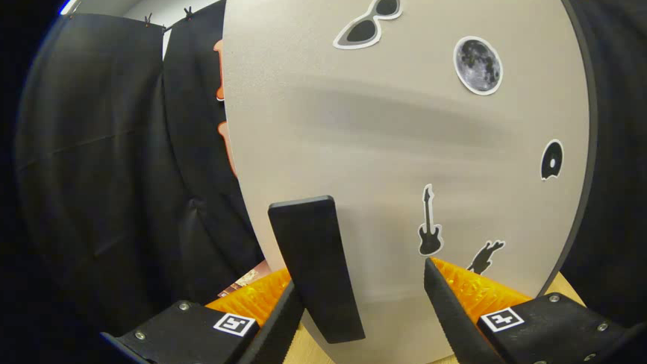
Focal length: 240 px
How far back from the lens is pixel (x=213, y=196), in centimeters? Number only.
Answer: 95.8
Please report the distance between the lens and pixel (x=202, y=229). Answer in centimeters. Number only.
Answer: 97.7
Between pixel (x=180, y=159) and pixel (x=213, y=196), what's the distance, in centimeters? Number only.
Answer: 23.2
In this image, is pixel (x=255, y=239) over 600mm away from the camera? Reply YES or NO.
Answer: YES
